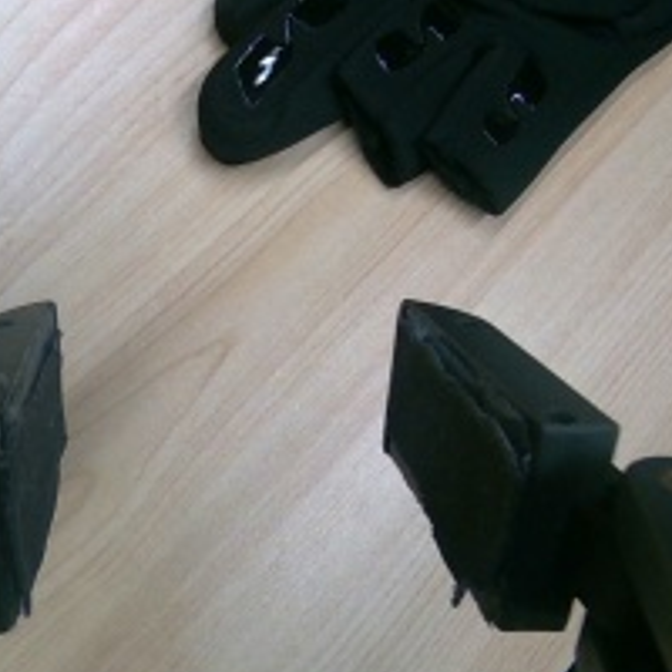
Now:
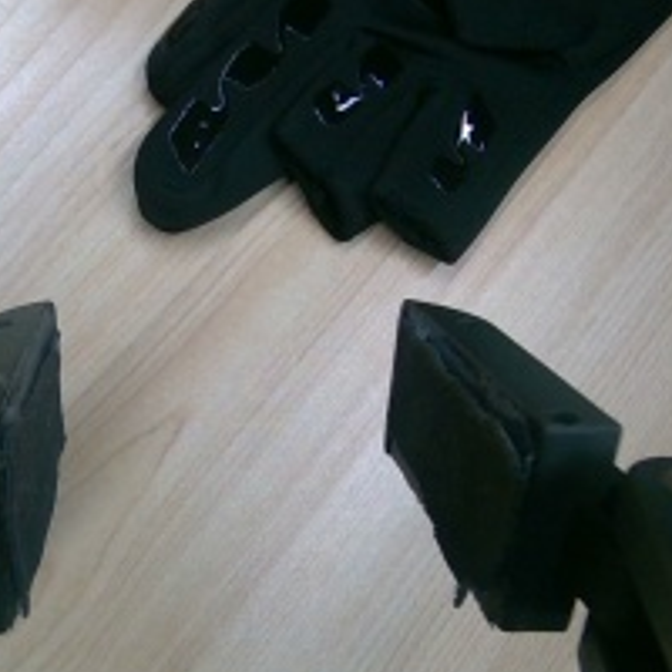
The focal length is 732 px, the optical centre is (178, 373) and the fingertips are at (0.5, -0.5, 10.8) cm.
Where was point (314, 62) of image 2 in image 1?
[377, 10]
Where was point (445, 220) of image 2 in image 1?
[494, 173]
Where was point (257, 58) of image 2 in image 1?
[323, 2]
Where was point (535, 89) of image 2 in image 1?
[589, 55]
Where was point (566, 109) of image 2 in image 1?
[616, 77]
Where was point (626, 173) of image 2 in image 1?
[671, 145]
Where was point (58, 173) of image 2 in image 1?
[123, 100]
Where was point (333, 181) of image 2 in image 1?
[389, 126]
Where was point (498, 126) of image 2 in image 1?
[550, 87]
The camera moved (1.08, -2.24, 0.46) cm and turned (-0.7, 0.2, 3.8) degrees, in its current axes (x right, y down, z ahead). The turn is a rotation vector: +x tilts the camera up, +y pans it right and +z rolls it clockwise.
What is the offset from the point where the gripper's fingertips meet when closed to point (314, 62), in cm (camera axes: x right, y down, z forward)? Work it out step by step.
Same point in image 1: (377, 10)
Lens distortion: small
With the camera's turn undone = (377, 10) rotated by (0.7, -0.2, -3.8) degrees = (351, -13)
Parallax in y = -13 − 62 = -75 px
Pixels from centre = -13 − 373 = -386 px
Depth = (focal length × move down − pixels from centre × move ahead) / parallax = (732 × (-2.24) − (-386) × 0.46) / (-75) = (-1639.68 − (-177.56)) / (-75) = -1462.12 / (-75) = 19.5 cm
Right of the camera = (x − centre x) × depth / focal length = (314 − 178) × 19.5 / 732 = 3.6 cm
Down from the camera = (y − centre y) × depth / focal length = (62 − 373) × 19.5 / 732 = -8.3 cm
From the fingertips = (right, down, depth) − fingertips = (3.6, -8.3, 19.5) − (0.5, -0.5, 10.8) = (3.1, -7.8, 8.7) cm
Is that point where the fingertips would close? no
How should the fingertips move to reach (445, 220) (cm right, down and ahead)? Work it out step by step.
Same point in image 1: (494, 173)
Lens distortion: small
With the camera's turn undone = (494, 173) rotated by (0.7, -0.2, -3.8) degrees = (478, 143)
Parallax in y = 143 − 220 = -77 px
Pixels from centre = 143 − 373 = -230 px
Depth = (focal length × move down − pixels from centre × move ahead) / parallax = (732 × (-2.24) − (-230) × 0.46) / (-77) = (-1639.68 − (-105.8)) / (-77) = -1533.88 / (-77) = 19.9 cm
Right of the camera = (x − centre x) × depth / focal length = (445 − 178) × 19.9 / 732 = 7.3 cm
Down from the camera = (y − centre y) × depth / focal length = (220 − 373) × 19.9 / 732 = -4.2 cm
From the fingertips = (right, down, depth) − fingertips = (7.3, -4.2, 19.9) − (0.5, -0.5, 10.8) = (6.8, -3.7, 9.1) cm
Is that point where the fingertips would close? no
